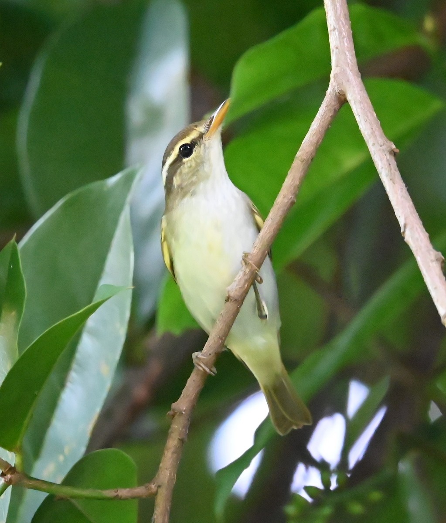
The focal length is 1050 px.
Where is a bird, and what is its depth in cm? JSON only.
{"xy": [219, 259], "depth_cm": 29.6}
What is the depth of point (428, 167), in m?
0.345
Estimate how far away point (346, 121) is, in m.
0.306
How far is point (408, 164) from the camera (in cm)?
34.9
